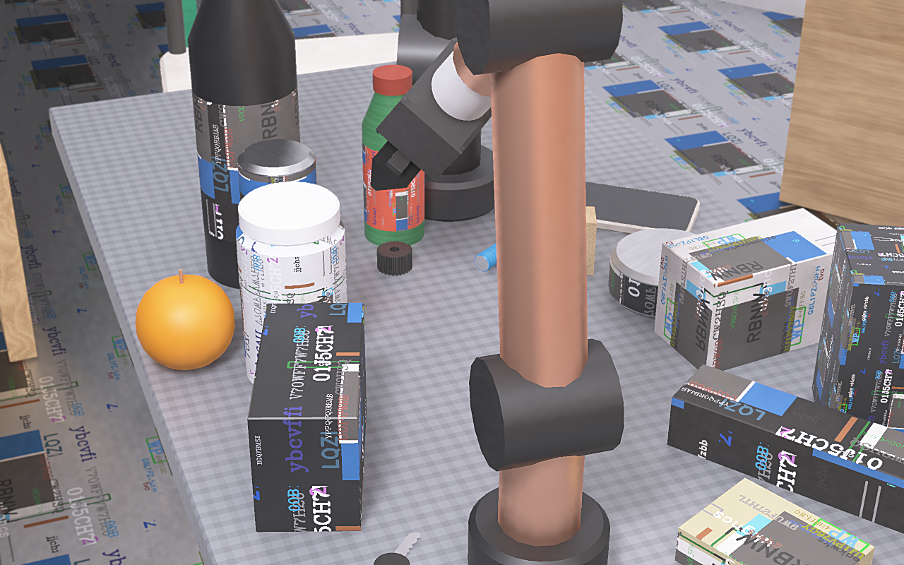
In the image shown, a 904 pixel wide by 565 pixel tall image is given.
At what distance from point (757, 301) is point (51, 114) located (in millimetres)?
721

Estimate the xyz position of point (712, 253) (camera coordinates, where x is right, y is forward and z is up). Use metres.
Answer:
(0.179, 1.012, 0.020)

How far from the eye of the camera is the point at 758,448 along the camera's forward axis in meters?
0.905

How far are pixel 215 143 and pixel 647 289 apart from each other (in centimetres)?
32.8

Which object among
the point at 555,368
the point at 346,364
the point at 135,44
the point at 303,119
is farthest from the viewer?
the point at 135,44

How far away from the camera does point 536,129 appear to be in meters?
0.710

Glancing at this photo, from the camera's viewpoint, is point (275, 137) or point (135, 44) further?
point (135, 44)

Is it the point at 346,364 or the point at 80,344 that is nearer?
the point at 346,364

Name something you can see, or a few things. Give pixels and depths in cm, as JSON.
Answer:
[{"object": "box", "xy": [308, 418], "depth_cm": 82.8}]

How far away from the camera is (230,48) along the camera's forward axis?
1.015 metres

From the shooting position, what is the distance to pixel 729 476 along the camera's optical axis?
36.15 inches

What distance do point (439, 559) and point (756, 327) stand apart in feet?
0.988

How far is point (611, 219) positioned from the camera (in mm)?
1194

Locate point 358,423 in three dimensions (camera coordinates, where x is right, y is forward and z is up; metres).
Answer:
(-0.053, 0.842, -0.081)

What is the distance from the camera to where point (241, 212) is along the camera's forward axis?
93.6 centimetres

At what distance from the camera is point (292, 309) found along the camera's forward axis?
928 mm

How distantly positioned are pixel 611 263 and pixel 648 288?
1.57 inches

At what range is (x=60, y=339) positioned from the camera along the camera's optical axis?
248.4 cm
